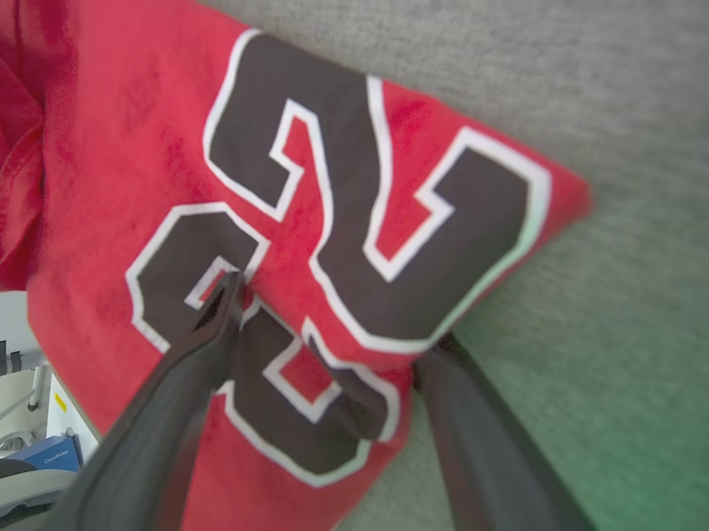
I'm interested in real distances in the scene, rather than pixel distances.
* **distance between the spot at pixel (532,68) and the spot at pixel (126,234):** 12.3 centimeters
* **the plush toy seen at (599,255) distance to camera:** no plush toy visible
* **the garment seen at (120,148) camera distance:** 11.3 centimeters
